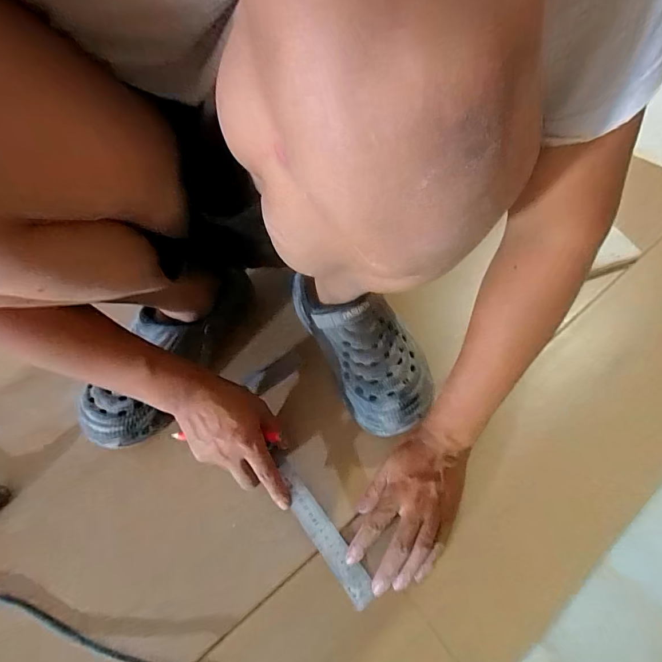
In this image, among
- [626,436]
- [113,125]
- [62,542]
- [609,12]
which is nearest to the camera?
[609,12]

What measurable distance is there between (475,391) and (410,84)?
324mm

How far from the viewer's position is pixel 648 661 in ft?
1.104

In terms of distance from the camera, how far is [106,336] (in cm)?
40.3

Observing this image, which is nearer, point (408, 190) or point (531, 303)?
point (408, 190)

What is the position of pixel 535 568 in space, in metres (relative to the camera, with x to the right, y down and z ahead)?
(0.220, 0.255, 0.379)

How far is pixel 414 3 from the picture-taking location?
0.370 feet

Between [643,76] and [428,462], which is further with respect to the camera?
[428,462]

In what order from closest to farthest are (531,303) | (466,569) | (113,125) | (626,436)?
(113,125) → (531,303) → (466,569) → (626,436)

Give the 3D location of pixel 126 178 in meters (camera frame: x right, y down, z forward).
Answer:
(-0.124, -0.093, 0.265)

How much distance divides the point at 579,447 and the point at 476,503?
15.1cm

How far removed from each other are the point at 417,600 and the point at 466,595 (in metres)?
0.052

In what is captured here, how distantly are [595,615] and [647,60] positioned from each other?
0.498 metres

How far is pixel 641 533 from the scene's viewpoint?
404 millimetres

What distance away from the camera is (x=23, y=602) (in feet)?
1.466

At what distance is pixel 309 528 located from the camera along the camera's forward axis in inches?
17.07

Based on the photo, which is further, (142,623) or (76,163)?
(142,623)

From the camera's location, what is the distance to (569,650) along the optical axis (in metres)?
0.356

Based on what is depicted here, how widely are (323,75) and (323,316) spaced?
14.80 inches

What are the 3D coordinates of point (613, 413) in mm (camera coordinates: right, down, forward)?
(376, 111, 472)

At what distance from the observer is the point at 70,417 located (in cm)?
58.4

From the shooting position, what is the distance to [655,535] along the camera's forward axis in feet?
1.288

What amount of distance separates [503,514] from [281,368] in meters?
0.336
